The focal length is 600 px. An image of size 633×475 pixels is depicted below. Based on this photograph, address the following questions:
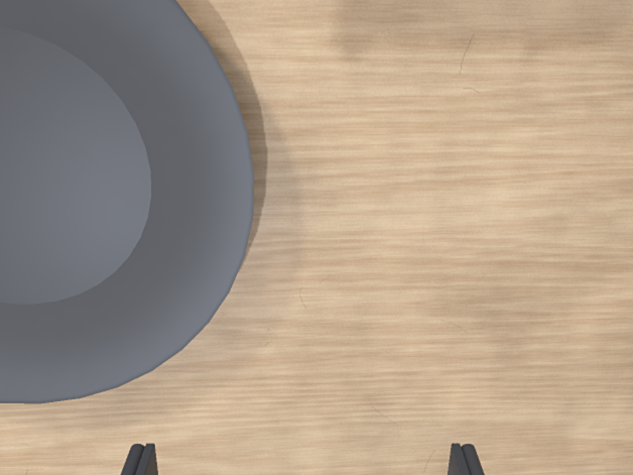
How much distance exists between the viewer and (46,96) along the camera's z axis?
280mm

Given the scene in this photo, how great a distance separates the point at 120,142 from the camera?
290 mm

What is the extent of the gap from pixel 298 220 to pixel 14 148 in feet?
0.464

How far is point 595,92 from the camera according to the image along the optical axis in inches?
11.87

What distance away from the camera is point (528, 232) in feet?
1.073

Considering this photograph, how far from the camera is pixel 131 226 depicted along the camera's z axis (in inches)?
12.02

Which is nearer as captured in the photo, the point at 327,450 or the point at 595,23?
the point at 595,23

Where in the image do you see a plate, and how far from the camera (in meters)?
[110, 191], 0.298 meters

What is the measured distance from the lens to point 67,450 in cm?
35.7

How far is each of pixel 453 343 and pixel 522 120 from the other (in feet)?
0.431

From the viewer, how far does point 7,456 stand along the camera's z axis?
356 millimetres

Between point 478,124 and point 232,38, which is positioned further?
point 478,124

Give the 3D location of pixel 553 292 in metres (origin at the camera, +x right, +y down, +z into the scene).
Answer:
(0.135, 0.032, 0.342)

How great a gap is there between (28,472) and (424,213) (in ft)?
0.917

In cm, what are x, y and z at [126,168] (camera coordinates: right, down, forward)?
(-9.3, -3.3, 29.5)

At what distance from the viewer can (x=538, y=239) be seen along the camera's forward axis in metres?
0.329

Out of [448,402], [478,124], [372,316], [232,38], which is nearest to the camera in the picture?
[232,38]

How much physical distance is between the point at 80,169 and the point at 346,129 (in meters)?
0.132
